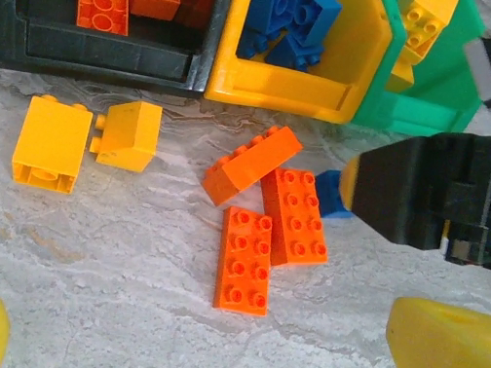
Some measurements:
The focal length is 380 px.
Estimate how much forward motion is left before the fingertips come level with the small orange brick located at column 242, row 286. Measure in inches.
Approximately 4.3 in.
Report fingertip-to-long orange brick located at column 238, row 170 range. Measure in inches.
5.7 in.
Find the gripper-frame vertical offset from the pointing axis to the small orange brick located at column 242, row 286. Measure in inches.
It's 3.4 in down.
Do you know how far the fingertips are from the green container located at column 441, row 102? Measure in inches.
About 13.5 in from the green container.
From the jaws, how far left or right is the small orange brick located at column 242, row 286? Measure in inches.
Probably 1.1 in to the right.
